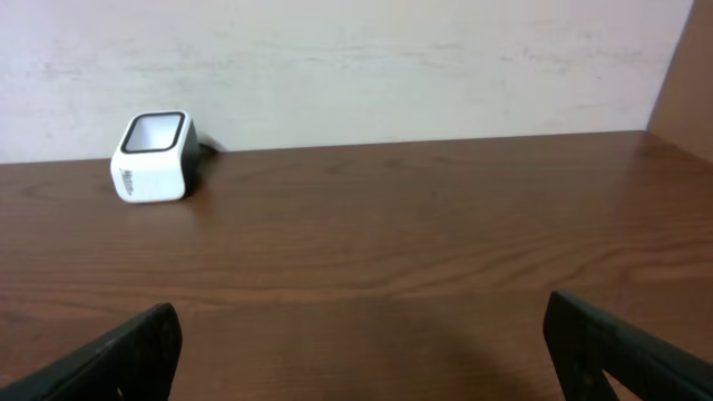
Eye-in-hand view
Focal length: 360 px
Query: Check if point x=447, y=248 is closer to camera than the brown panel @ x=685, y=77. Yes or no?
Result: yes
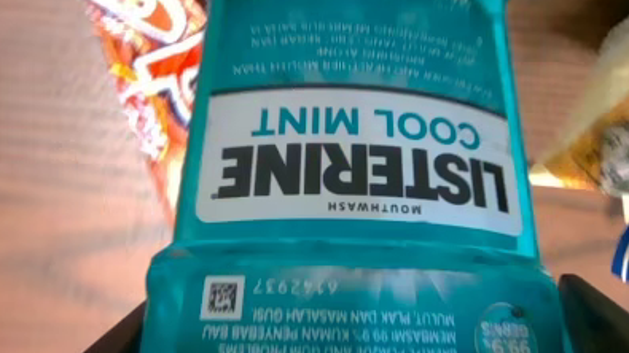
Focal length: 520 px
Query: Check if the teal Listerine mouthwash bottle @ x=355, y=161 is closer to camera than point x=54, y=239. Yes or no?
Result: yes
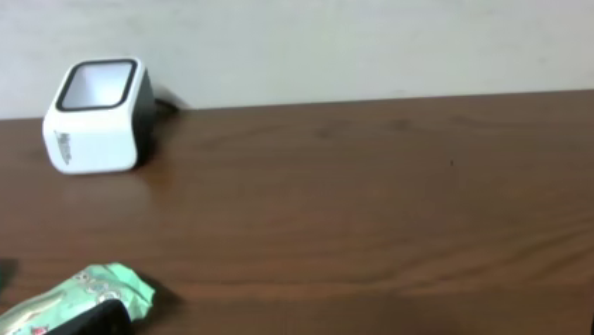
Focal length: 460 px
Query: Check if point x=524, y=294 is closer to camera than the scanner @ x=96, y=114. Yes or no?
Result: yes
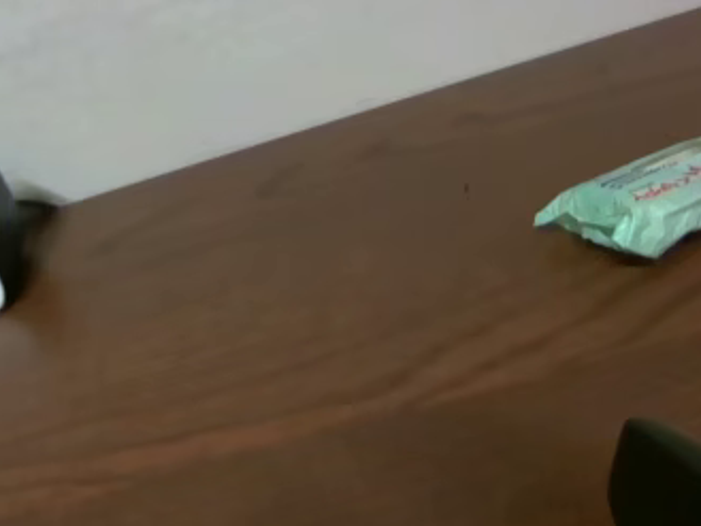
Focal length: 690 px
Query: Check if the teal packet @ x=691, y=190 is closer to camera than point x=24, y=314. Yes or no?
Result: yes
